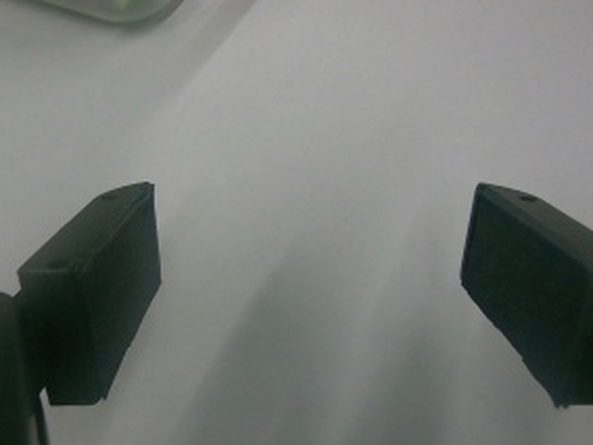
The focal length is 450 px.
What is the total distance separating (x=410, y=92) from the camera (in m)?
0.163

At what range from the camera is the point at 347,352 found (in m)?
0.120

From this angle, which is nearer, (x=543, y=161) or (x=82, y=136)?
(x=543, y=161)

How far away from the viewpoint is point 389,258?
0.132 m

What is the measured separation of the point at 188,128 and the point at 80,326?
105 millimetres

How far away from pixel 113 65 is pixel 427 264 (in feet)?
0.482

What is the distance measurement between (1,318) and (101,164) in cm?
10.3

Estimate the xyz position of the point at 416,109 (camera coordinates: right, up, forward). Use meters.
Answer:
(0.042, 0.039, 0.159)

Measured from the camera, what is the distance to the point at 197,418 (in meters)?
0.115

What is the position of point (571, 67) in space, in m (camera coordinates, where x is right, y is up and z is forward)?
(0.097, 0.055, 0.162)

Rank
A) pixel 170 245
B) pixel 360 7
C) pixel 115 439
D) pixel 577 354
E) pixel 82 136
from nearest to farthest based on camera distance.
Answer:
pixel 577 354 < pixel 115 439 < pixel 170 245 < pixel 82 136 < pixel 360 7

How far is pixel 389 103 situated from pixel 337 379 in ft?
0.316

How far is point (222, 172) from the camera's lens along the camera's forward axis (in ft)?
0.501

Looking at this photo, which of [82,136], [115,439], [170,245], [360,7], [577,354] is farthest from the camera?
[360,7]

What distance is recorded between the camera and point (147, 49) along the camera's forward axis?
0.188m

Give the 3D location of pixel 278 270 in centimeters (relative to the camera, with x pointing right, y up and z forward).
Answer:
(-0.5, -1.4, 13.4)

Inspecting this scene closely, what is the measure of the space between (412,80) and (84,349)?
140mm

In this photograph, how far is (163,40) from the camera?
0.189 m

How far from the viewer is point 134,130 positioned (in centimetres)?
16.6

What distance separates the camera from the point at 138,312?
9.4 cm

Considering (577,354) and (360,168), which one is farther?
(360,168)

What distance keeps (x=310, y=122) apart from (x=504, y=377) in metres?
0.099
